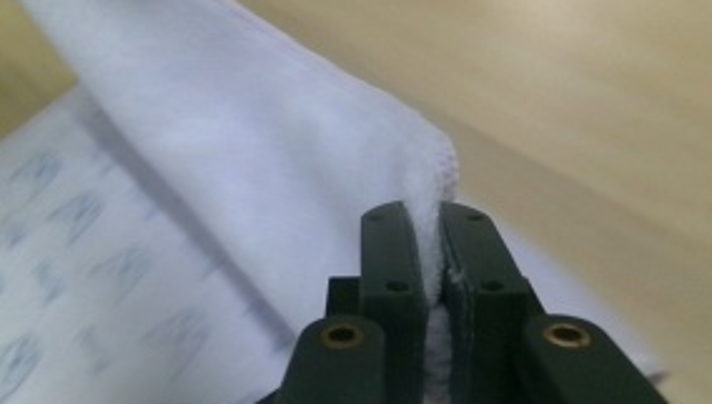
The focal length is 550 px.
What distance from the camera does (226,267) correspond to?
0.795 ft

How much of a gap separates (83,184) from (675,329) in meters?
0.293

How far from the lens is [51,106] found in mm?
357

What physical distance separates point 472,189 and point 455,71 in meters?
0.076

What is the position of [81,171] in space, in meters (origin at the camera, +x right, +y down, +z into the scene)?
(-0.154, -0.017, 0.310)

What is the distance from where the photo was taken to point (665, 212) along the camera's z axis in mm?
209

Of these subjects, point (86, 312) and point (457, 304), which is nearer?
point (457, 304)

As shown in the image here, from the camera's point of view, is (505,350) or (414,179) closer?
(505,350)

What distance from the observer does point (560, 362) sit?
0.064m

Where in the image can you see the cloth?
(216,129)

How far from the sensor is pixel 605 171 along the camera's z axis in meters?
0.227

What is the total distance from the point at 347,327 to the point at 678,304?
0.165 meters

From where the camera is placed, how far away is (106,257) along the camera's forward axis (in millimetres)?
269

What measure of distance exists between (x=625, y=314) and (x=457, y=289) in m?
0.135

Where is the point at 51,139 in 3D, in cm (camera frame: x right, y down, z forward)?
(-18.6, -3.8, 33.7)

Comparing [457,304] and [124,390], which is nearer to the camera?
[457,304]

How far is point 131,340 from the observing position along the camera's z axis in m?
0.236

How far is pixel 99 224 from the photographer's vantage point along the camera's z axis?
0.283 meters
